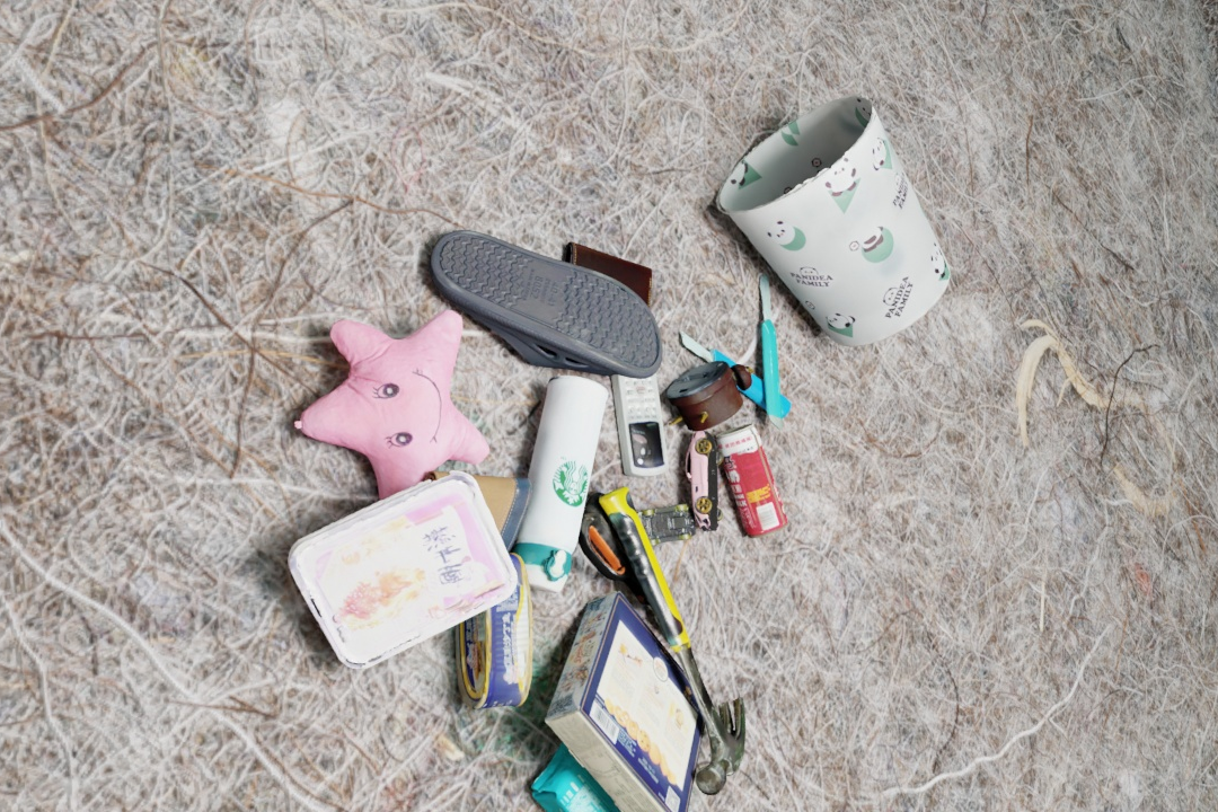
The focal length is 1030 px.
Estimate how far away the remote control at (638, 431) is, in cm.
119.8
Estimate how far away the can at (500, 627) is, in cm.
100.4
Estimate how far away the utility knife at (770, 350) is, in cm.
134.4
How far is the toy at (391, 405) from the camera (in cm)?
97.6
